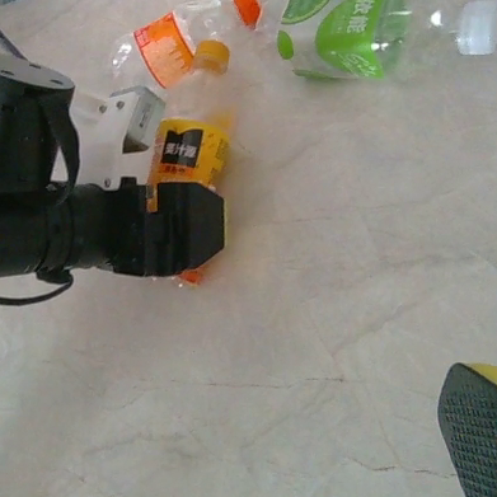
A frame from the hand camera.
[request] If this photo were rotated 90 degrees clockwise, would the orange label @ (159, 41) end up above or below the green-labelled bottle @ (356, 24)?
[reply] Above
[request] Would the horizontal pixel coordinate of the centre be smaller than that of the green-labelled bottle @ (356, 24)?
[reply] Yes
